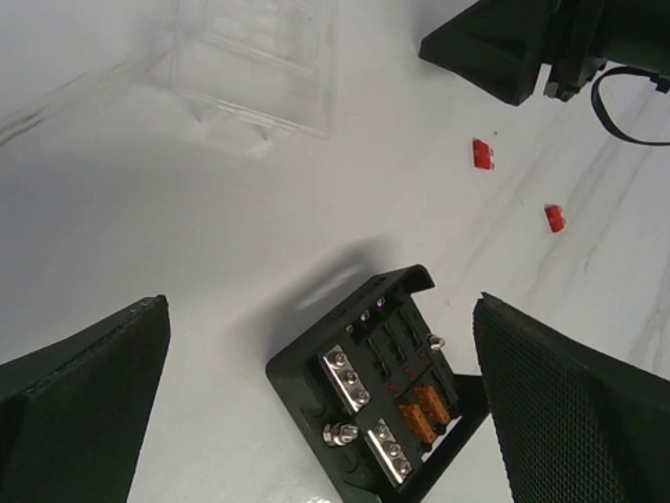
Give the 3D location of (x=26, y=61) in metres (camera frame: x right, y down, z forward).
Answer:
(-0.124, -0.077, 0.211)

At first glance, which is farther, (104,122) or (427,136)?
(427,136)

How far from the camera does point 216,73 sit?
10.20 inches

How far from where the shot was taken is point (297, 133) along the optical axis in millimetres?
280

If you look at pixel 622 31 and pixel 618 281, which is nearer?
pixel 622 31

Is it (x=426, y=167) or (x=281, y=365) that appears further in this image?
(x=426, y=167)

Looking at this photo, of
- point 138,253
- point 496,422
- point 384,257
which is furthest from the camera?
point 384,257

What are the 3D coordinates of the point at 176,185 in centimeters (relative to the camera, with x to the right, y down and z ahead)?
(-7.1, -2.9, 23.7)

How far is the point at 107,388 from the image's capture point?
0.109 metres

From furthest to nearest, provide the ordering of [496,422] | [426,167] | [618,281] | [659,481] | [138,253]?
[618,281], [426,167], [138,253], [496,422], [659,481]

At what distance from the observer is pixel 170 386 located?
0.725 feet

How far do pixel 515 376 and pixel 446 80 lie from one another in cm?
27.8

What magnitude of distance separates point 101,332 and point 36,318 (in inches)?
4.19

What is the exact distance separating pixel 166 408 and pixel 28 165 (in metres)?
0.111

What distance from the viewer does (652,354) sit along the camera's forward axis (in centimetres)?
44.3

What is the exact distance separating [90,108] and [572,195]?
0.347 meters

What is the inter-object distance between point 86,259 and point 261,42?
0.473 feet

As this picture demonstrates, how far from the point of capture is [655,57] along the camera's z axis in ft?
0.850

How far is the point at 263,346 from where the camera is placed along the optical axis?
24.8cm

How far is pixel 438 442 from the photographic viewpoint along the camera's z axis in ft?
0.876

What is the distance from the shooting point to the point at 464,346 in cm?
32.2

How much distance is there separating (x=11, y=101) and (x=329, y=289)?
6.36 inches

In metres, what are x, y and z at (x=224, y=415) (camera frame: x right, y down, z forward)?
(-0.048, 0.070, 0.232)
